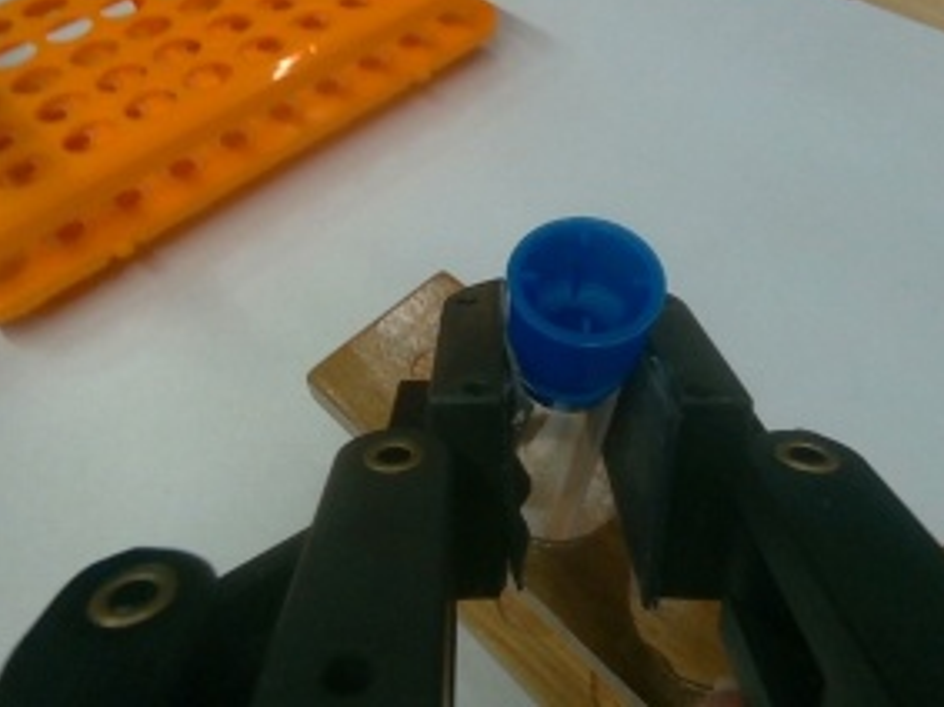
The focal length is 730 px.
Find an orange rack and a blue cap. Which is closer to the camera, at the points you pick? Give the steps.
Orange rack: pixel (115, 98), depth ≈ 24.9 cm
Blue cap: pixel (582, 265), depth ≈ 8.5 cm
Compare the depths: 8.5 < 24.9
Closer: blue cap
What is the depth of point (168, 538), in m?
0.203
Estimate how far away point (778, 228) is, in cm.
26.2
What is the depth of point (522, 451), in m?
0.091
